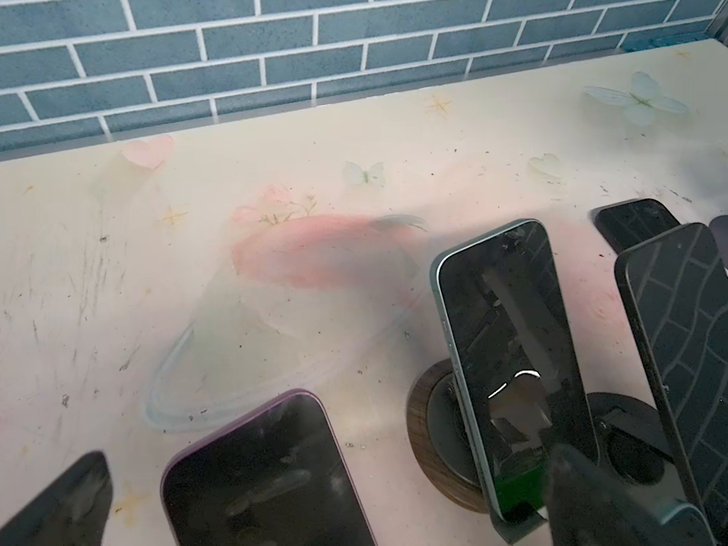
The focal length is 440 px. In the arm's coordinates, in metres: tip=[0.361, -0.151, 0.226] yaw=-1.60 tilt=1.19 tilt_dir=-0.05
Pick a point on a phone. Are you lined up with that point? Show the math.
Phone: pixel (259, 499)
Going straight down, the gripper lands at: (308, 544)
Error right in the image: about -0.019 m
Error up in the image: about 0.013 m
Image right, in the arm's axes = (cos(yaw), sin(yaw)) = (cos(-1.60), sin(-1.60)) = (-0.029, -1.000)
Image up, in the arm's axes = (-sin(yaw), cos(yaw)) = (1.000, -0.029)
Move = error right * image right + error up * image up = -0.019 * (-0.029, -1.000) + 0.013 * (1.000, -0.029) = (0.014, 0.019) m
Target = tip + move = (0.361, -0.151) + (0.014, 0.019) = (0.375, -0.132) m
Distance to move = sqrt(0.014^2 + 0.019^2) = 0.024 m
Lined up (within 0.02 m)? 0.024 >= 0.02, so no
